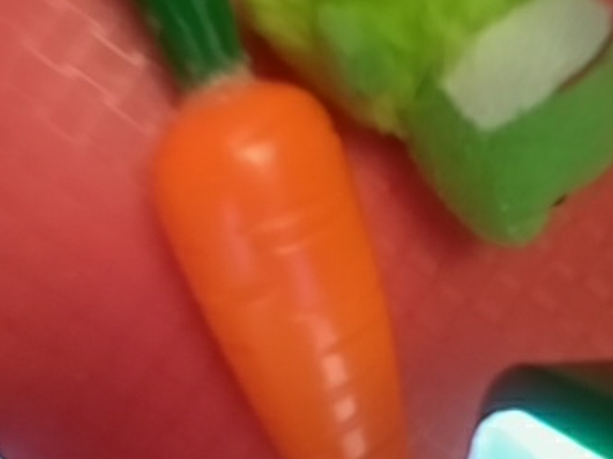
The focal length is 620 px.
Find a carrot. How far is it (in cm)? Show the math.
Location: (257, 201)
Edge pixels: (181, 267), (362, 211)
Size in pixels = sqrt((362 - 181)^2 + (267 - 211)^2) = 189 px
Actual size ≈ 2.9 cm
Distance from the camera = focal length * actual size / size in pixels = 620 * 2.9 / 189 = 9.5 cm
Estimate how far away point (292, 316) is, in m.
0.090
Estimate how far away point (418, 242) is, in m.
0.112
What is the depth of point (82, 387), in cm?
10.8
